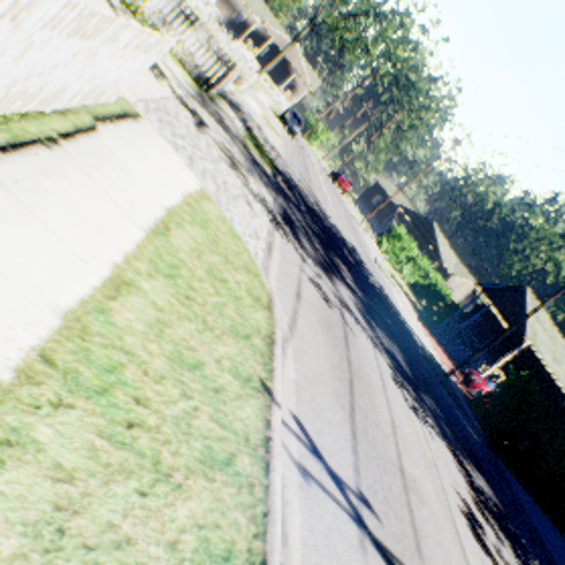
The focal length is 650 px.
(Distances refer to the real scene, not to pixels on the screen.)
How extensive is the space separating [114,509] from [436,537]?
637cm

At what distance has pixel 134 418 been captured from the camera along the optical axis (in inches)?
164

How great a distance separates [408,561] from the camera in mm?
6777

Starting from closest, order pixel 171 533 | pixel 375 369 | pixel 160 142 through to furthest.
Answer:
pixel 171 533 → pixel 160 142 → pixel 375 369

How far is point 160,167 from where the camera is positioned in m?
9.58

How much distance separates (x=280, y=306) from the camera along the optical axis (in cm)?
1017

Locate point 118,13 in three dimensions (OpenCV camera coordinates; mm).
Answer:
(-3782, -6261, 17516)

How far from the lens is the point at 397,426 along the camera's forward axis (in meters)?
11.4

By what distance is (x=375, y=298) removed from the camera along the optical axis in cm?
2464

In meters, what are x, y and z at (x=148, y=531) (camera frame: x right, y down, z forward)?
(-0.71, 1.35, 3.43)

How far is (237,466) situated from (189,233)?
13.5 ft

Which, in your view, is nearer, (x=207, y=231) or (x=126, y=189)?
(x=126, y=189)

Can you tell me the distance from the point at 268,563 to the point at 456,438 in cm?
1415

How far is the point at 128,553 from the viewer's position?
10.4ft

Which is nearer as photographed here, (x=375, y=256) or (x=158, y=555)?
(x=158, y=555)

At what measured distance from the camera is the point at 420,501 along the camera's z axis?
9101mm

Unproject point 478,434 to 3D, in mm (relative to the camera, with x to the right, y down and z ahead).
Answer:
(7330, 5666, 22879)

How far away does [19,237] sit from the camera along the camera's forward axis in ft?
15.5

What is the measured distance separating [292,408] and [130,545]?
4.18m

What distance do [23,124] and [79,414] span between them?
347cm

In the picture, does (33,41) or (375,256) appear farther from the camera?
(375,256)

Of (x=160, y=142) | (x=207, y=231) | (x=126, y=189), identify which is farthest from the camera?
(x=160, y=142)

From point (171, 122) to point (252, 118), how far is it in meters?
18.9
